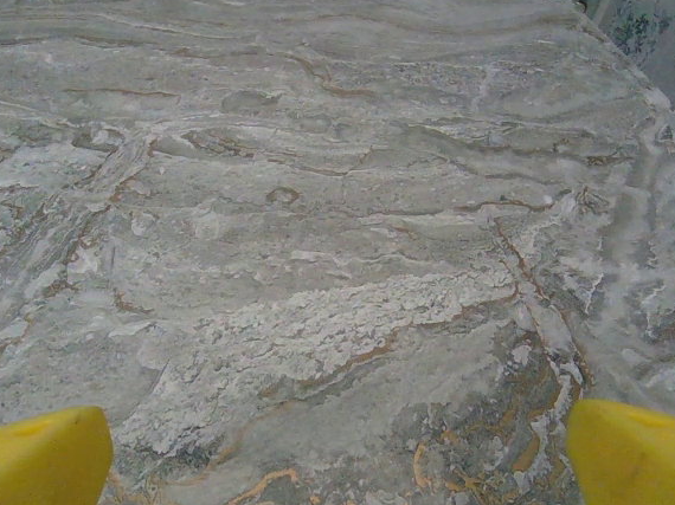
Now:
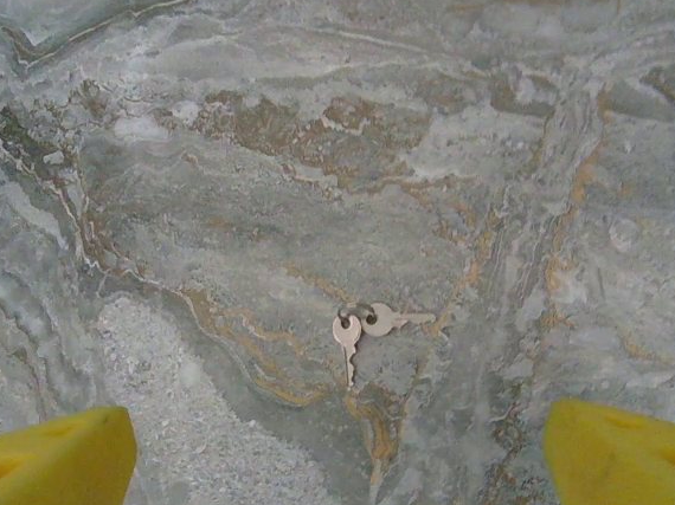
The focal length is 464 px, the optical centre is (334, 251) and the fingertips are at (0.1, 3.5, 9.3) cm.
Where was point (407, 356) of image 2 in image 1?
out of view
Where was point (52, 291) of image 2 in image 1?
out of view
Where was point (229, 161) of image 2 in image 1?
out of view
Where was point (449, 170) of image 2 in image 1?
[16, 181]
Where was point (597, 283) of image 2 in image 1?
[110, 257]
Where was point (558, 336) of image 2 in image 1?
[61, 299]
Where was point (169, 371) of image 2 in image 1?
out of view
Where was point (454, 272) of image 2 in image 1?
out of view
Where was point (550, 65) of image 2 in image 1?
[124, 124]
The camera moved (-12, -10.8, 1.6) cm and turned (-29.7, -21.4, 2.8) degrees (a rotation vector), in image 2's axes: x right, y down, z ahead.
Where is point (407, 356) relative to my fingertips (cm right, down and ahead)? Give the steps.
In image 1: out of view, so can't triangulate
Estimated depth ~ 18.9 cm
Right of the camera = (x - centre x) * depth / focal length = (407 - 334) * 18.9 / 464 = 3.0 cm
Down from the camera = (y - centre y) * depth / focal length = (356 - 251) * 18.9 / 464 = 4.3 cm
From the fingertips = (right, down, depth) - fingertips = (3.0, 4.3, 18.9) - (0.1, 3.5, 9.3) = (2.9, 0.8, 9.6) cm
Between the fingers? no
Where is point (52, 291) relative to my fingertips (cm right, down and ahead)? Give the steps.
In image 1: out of view, so can't triangulate
Estimated depth ~ 25.8 cm
Right of the camera = (x - centre x) * depth / focal length = (52 - 334) * 25.8 / 464 = -15.7 cm
Down from the camera = (y - centre y) * depth / focal length = (291 - 251) * 25.8 / 464 = 2.2 cm
From the fingertips = (right, down, depth) - fingertips = (-15.7, 2.2, 25.8) - (0.1, 3.5, 9.3) = (-15.8, -1.3, 16.5) cm
Between the fingers? no
